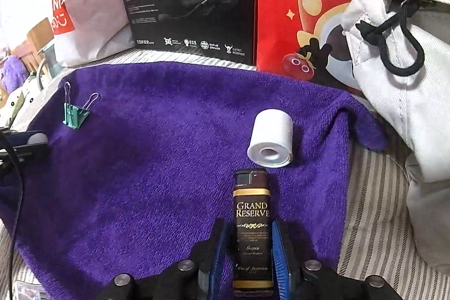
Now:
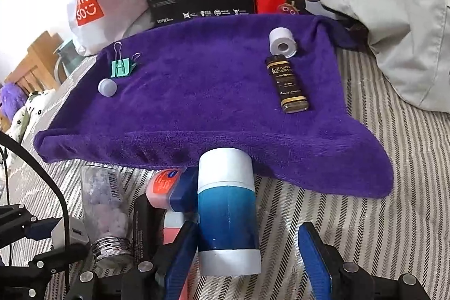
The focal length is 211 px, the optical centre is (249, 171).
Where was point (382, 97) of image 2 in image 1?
[394, 256]
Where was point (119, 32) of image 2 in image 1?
[92, 50]
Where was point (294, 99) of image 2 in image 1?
[252, 284]
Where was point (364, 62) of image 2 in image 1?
[388, 181]
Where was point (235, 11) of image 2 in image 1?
[227, 48]
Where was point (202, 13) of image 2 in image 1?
[186, 42]
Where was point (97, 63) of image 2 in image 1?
[52, 99]
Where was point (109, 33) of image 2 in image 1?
[81, 50]
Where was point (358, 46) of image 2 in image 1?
[388, 148]
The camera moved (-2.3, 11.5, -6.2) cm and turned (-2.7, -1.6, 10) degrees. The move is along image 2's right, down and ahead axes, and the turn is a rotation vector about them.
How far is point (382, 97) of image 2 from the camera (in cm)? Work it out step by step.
Match in image 1: (394, 256)
Lens distortion: too large to triangulate
Estimated depth ≈ 18.0 cm
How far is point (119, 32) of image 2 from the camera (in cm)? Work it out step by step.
Match in image 1: (92, 50)
Lens distortion: too large to triangulate
Estimated depth ≈ 29.1 cm
